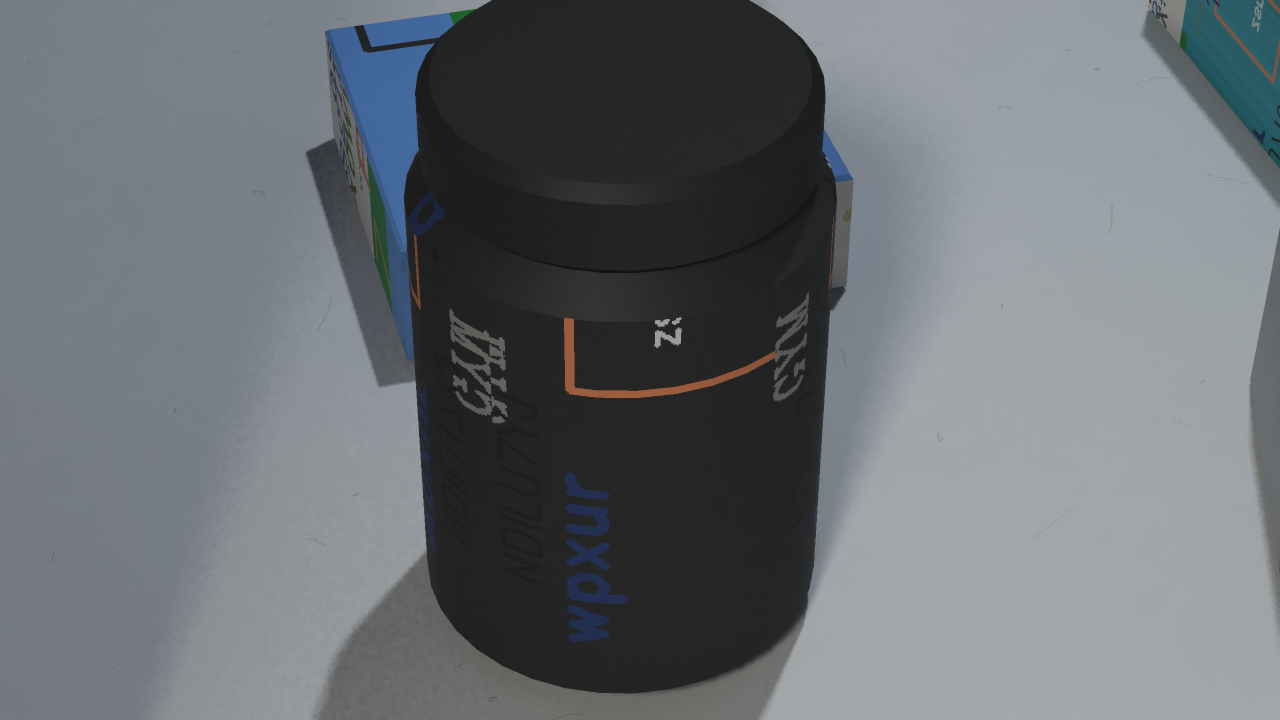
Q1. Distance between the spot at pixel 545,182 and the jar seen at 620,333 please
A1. 24 mm

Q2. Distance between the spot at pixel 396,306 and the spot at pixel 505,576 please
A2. 95 mm

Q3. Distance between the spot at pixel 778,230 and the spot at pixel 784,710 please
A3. 85 mm

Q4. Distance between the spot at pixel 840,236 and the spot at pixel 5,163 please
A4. 169 mm

